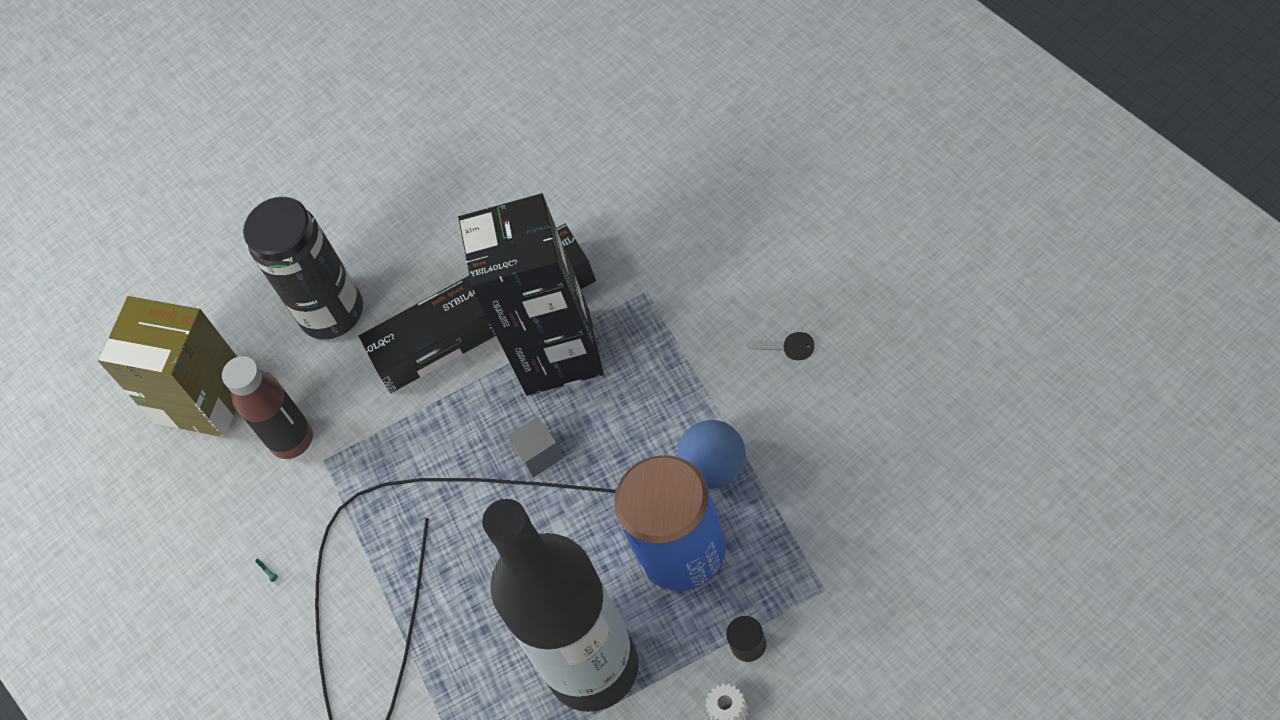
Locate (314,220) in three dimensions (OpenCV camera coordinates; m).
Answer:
(-0.278, -0.119, 1.571)

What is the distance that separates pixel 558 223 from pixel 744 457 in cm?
31.6

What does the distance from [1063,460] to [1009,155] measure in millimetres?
301

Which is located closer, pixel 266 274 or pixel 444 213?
pixel 266 274

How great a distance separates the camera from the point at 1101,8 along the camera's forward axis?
281.8cm

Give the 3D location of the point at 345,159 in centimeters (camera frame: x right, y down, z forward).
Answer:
(-28.2, -19.2, 176.6)

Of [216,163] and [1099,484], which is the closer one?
[1099,484]

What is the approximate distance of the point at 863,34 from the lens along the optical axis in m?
1.73

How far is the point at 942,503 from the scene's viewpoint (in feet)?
4.91

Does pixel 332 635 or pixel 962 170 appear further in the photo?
pixel 962 170

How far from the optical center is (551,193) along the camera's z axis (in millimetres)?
1707

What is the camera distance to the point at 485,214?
4.824 ft

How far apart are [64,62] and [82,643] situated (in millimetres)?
642

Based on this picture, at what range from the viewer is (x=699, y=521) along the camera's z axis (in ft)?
4.62

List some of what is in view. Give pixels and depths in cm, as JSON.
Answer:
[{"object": "bottle", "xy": [267, 408], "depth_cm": 154.5}]

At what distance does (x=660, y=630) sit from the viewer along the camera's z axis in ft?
4.88

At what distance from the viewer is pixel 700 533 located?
1.42 meters

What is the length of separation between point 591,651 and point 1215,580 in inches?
19.23
